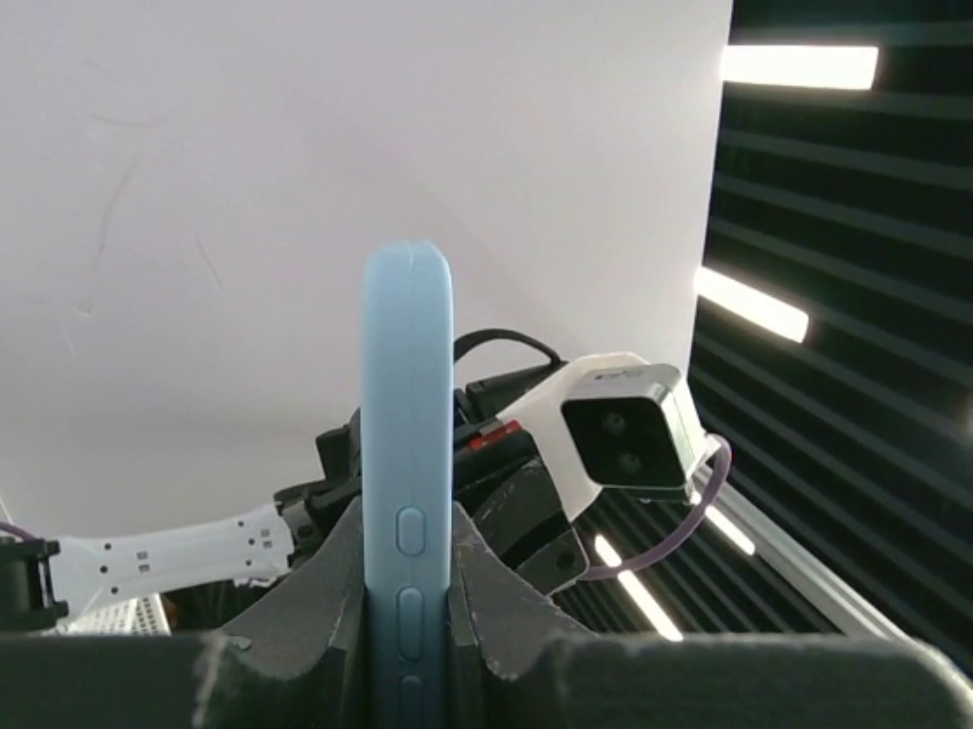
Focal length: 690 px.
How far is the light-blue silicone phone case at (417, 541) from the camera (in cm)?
8.8
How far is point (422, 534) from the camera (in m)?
0.092
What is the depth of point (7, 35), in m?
0.587
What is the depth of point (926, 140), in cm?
189.7
